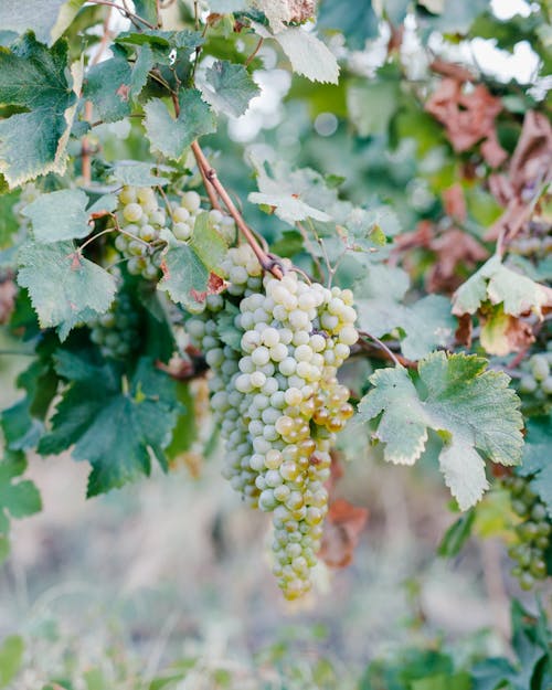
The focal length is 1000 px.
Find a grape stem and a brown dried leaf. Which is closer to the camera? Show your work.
Grape stem: pixel (235, 213), depth ≈ 62.9 cm
Brown dried leaf: pixel (464, 113), depth ≈ 94.5 cm
Depths: 62.9 < 94.5
Closer to the camera: grape stem
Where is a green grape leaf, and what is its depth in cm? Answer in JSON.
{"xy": [450, 415], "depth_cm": 60.4}
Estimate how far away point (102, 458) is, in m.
0.729
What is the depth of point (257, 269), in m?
0.640
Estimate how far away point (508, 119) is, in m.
0.946
